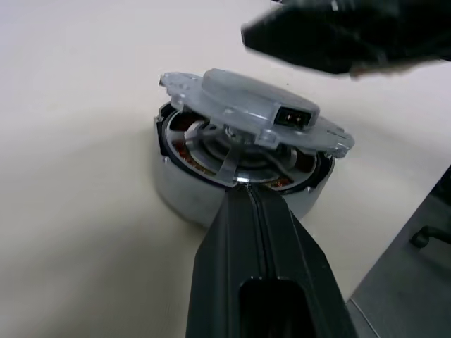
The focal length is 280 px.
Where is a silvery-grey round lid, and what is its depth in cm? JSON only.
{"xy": [237, 101], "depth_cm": 11.5}
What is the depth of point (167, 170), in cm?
12.4
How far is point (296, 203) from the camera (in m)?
0.126
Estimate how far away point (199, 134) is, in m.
0.137
